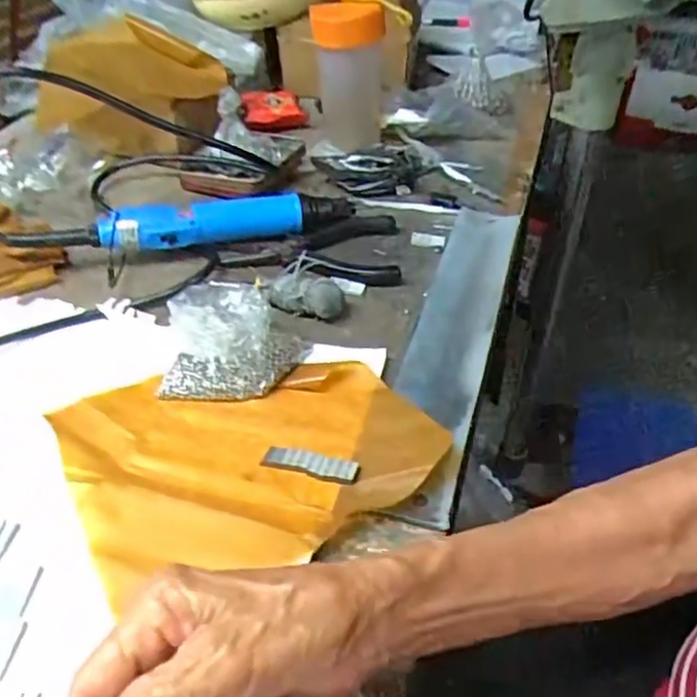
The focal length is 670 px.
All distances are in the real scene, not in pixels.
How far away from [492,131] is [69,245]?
1.556 feet

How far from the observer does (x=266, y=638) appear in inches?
8.74

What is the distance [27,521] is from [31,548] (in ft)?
0.057

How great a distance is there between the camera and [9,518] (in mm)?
360

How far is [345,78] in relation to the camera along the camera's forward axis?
2.458ft

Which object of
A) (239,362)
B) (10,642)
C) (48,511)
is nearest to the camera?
(10,642)

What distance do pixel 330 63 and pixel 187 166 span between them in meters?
0.193

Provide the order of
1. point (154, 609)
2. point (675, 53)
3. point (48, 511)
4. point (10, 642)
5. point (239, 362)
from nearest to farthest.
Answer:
point (154, 609), point (10, 642), point (48, 511), point (239, 362), point (675, 53)

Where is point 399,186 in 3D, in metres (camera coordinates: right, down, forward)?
(0.050, -0.159, 0.658)

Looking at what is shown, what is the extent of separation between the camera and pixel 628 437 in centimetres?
130.4

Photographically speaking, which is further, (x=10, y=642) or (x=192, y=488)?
(x=192, y=488)

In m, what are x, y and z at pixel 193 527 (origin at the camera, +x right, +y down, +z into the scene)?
(-0.079, 0.092, 0.342)

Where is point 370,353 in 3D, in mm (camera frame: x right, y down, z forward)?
(15, 3, 453)

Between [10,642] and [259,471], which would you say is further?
[259,471]

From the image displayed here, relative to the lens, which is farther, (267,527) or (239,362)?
(239,362)

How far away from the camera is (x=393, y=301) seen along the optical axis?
0.516 m

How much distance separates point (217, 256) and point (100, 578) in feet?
1.010

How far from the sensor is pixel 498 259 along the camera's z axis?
544 millimetres

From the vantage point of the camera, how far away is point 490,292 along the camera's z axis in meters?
0.508

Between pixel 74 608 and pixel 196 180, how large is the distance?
479 mm

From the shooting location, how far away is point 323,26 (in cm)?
69.9

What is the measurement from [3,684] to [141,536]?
0.275 feet

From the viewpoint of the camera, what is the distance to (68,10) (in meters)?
0.903
